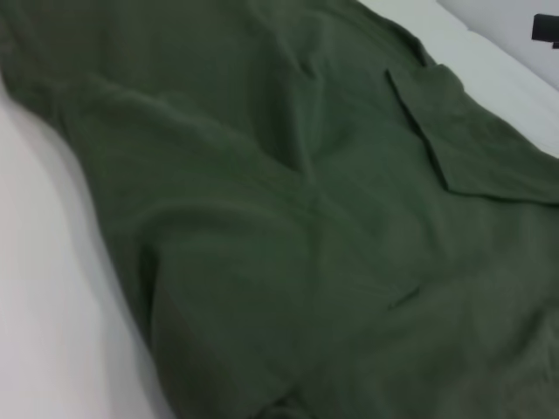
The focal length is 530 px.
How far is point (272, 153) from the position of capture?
0.343m

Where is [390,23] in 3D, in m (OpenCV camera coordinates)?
(0.138, -0.225, 0.633)

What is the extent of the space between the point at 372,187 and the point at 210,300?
0.568 ft

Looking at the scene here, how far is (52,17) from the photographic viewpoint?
0.349 meters

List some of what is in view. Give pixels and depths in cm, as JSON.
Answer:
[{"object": "shirt", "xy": [288, 228], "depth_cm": 29.2}]

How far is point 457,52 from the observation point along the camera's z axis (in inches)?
28.45

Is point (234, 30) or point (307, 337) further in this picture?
point (234, 30)

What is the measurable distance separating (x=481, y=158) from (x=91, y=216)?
36.4 cm

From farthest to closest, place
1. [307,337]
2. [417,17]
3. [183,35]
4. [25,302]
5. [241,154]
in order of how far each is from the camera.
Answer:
[417,17] → [183,35] → [241,154] → [307,337] → [25,302]

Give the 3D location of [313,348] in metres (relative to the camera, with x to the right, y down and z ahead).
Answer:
(0.018, 0.061, 0.241)

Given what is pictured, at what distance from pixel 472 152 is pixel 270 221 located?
0.274 meters

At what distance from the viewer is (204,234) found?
261 mm

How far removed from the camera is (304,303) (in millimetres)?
257

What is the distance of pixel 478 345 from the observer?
11.55 inches

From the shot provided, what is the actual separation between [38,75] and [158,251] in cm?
13.5

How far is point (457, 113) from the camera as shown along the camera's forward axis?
53.1 centimetres

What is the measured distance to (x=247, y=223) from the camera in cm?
28.1

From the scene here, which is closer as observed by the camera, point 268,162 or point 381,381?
point 381,381
